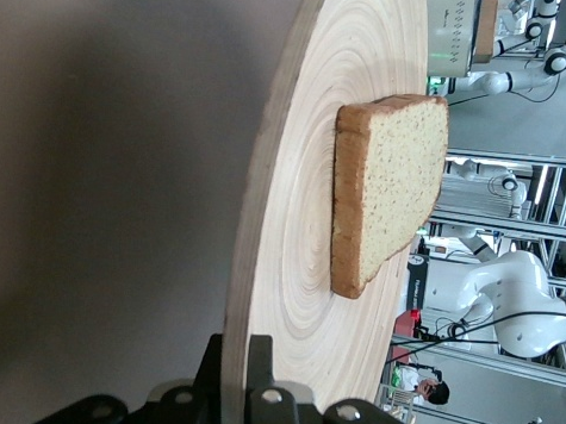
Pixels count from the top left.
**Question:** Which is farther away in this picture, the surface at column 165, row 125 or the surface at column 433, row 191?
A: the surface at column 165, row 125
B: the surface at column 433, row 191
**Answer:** B: the surface at column 433, row 191

